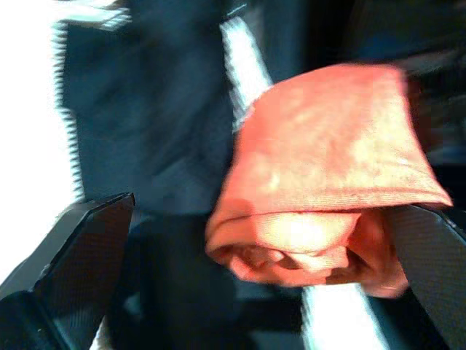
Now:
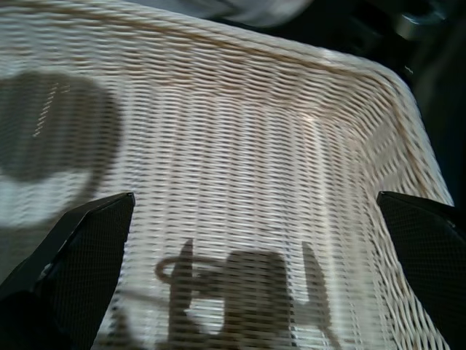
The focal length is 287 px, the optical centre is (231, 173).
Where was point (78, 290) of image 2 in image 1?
on the gripper
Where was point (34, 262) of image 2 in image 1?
on the gripper
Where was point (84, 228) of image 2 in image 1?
on the gripper
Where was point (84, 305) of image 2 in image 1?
on the gripper
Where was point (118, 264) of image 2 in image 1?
on the gripper
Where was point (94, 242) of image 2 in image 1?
on the gripper
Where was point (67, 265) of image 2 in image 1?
on the gripper
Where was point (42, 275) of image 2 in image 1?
on the gripper
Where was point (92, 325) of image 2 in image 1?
on the gripper
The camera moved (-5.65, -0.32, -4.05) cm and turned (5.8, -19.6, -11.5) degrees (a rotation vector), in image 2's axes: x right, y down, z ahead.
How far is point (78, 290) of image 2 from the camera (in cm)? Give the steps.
Match in image 1: it moves with the camera, so can't triangulate
Estimated depth ~ 6.8 cm
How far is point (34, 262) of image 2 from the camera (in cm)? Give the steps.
Match in image 1: it moves with the camera, so can't triangulate
Estimated depth ~ 6.2 cm
